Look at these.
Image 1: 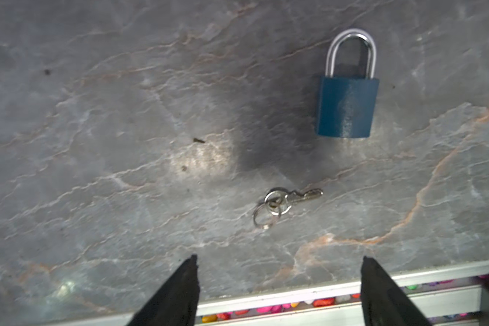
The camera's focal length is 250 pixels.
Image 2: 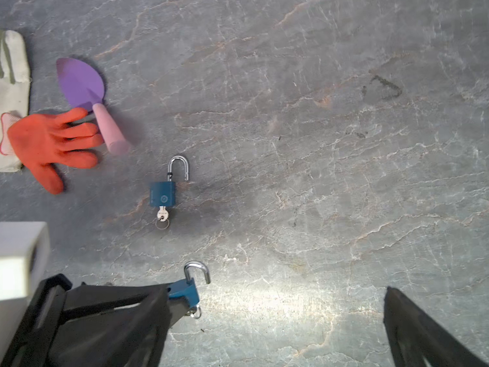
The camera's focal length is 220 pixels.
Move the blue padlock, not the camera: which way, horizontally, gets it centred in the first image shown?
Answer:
Left.
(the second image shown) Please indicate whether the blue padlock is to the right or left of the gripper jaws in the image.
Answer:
Left.
